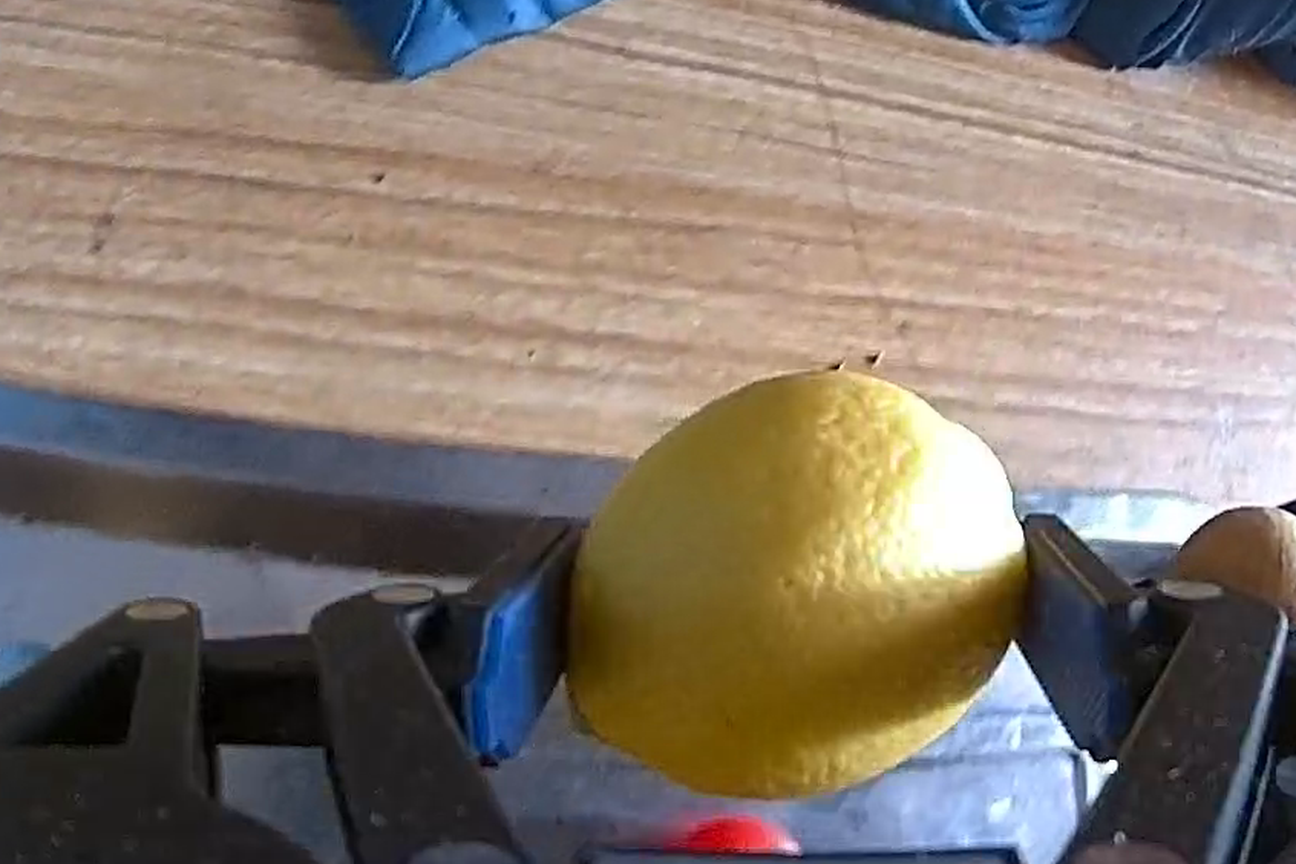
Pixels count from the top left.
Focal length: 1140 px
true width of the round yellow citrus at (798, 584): 47 millimeters
